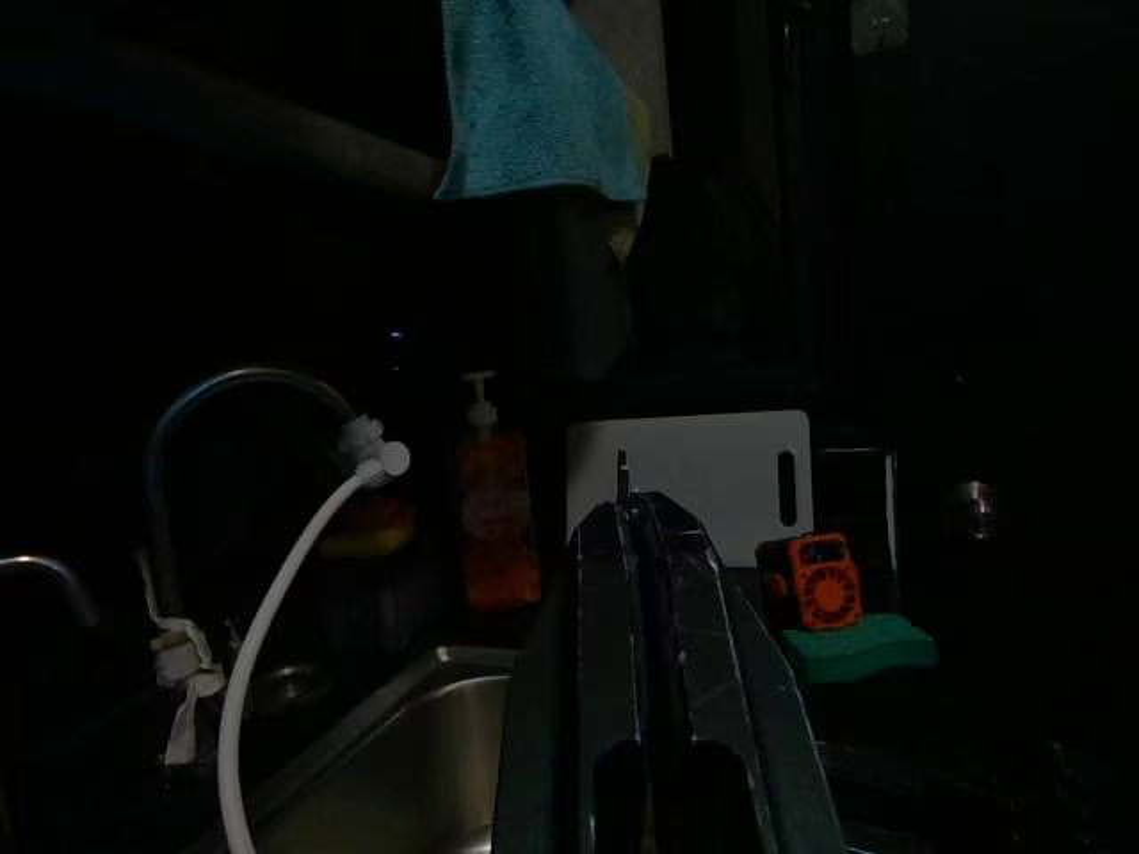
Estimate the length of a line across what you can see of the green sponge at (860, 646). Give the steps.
True size ≈ 4.4 cm
Endpoints: (856, 626), (866, 676)
Size in pixels = √((866 − 856)² + (676 − 626)²) = 51 px
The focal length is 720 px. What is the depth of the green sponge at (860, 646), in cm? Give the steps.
Depth = focal length × true size / size in pixels = 720 × 4.4 / 51 = 62.1 cm
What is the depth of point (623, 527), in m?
0.094
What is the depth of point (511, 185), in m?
0.440
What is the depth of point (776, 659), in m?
0.074
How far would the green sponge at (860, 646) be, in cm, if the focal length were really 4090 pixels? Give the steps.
Depth = focal length × true size / size in pixels = 4090 × 4.4 / 51 = 352.9 cm
